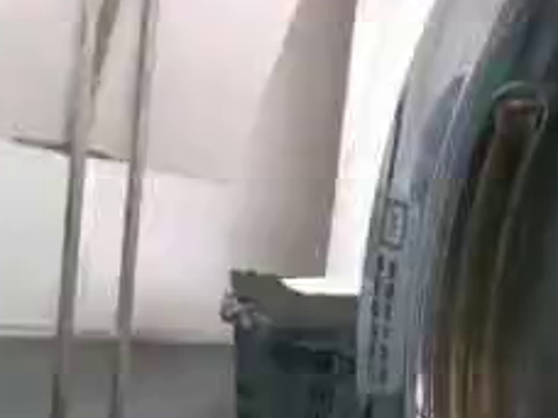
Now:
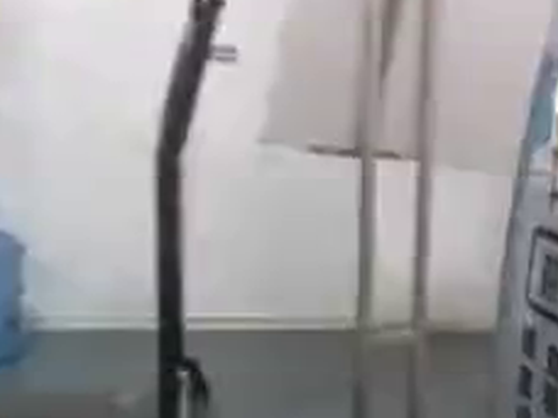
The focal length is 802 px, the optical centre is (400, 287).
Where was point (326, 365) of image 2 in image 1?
[22, 372]
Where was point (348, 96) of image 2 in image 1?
[58, 91]
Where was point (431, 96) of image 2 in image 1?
[145, 100]
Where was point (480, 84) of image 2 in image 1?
[195, 94]
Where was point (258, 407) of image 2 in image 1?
out of view
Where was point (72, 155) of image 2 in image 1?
out of view
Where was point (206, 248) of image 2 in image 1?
out of view
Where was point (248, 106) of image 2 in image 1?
out of view
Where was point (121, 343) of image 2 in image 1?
out of view
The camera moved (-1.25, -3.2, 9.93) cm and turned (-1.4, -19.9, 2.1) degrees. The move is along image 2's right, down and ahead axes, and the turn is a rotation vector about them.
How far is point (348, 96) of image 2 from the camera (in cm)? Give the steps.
Same point in image 1: (58, 91)
Lens distortion: small
Corrected for the turn = (58, 91) rotated by (1.4, 19.9, -2.1) degrees = (348, 93)
Parallax in y = 93 − 96 = -3 px, too small to triangulate
Depth ≈ 138.2 cm
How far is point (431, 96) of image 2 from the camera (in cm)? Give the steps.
Same point in image 1: (145, 100)
Lens distortion: small
Corrected for the turn = (145, 100) rotated by (1.4, 19.9, -2.1) degrees = (424, 93)
Parallax in x = 424 − 431 = -7 px, too small to triangulate
Depth ≈ 142.6 cm
